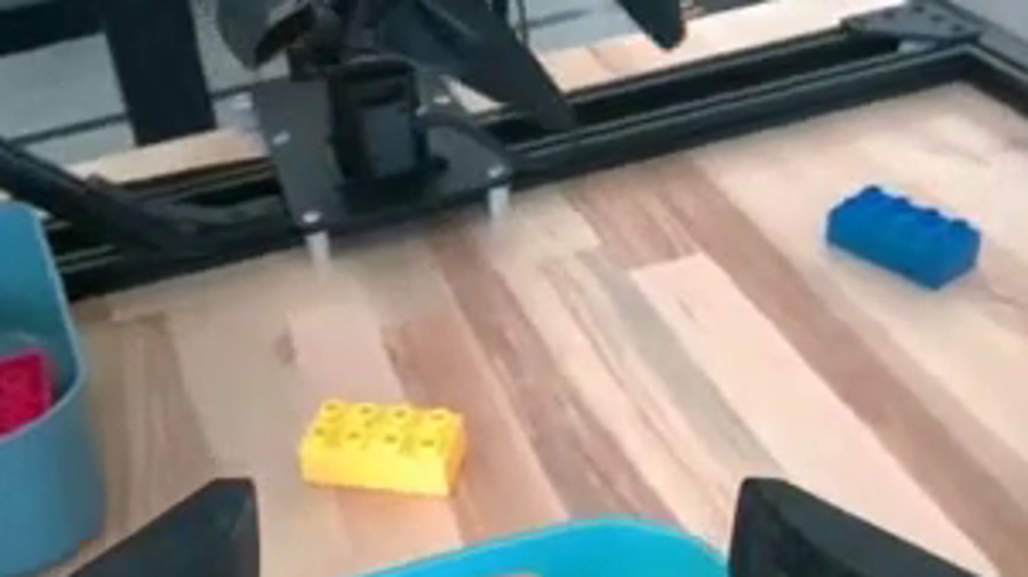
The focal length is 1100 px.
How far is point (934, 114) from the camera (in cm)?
65.5
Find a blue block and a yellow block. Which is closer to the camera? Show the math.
Blue block: at (899, 233), depth ~ 53.1 cm
Yellow block: at (384, 448), depth ~ 45.6 cm
Comparison: 45.6 < 53.1
Answer: yellow block
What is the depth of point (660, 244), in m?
0.59
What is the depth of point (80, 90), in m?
3.00
